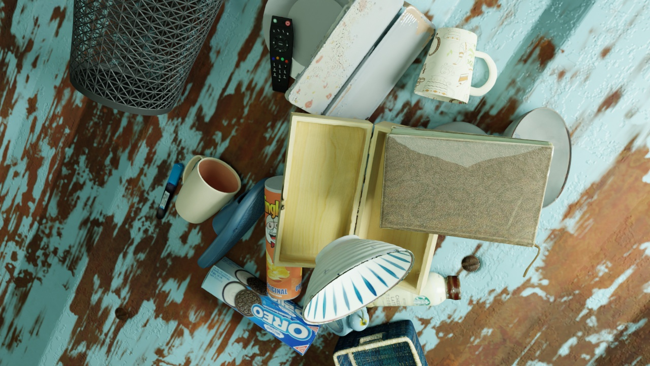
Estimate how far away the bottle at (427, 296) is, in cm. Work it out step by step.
Opposite edges: (375, 300), (460, 297)
True span ≈ 14.4 cm
Apparent span = sqrt((460 - 375)^2 + (300 - 297)^2) = 85 px
Focal length ≈ 470 px
Distance from the camera = focal length * true span / apparent span = 470 * 14.4 / 85 = 79.6 cm
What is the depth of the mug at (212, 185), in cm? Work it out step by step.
Opposite edges: (226, 163), (181, 217)
True span ≈ 12.5 cm
Apparent span = sqrt((226 - 181)^2 + (217 - 163)^2) = 70 px
Distance from the camera = focal length * true span / apparent span = 470 * 12.5 / 70 = 83.9 cm
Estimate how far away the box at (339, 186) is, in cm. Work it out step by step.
Opposite edges: (332, 117), (313, 267)
True span ≈ 23.4 cm
Apparent span = sqrt((332 - 313)^2 + (267 - 117)^2) = 151 px
Distance from the camera = focal length * true span / apparent span = 470 * 23.4 / 151 = 72.8 cm
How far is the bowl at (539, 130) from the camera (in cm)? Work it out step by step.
Opposite edges: (517, 118), (559, 195)
True span ≈ 13.0 cm
Apparent span = sqrt((559 - 517)^2 + (195 - 118)^2) = 88 px
Distance from the camera = focal length * true span / apparent span = 470 * 13.0 / 88 = 69.4 cm
